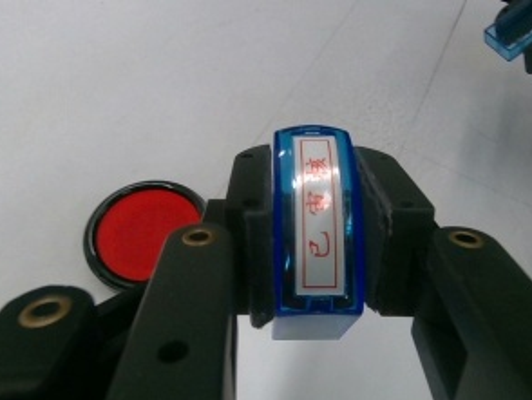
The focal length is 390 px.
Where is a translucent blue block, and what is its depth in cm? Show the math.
Pixel: (317, 185)
Opposite edges: (274, 232), (362, 232)
Size in the image = 362 - 274 = 88 px
Physical size ≈ 2.0 cm
Depth = focal length * physical size / size in the image = 390 * 2.0 / 88 = 8.9 cm
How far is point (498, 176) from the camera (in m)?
0.280
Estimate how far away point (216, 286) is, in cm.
6.5
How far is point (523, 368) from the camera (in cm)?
5.0
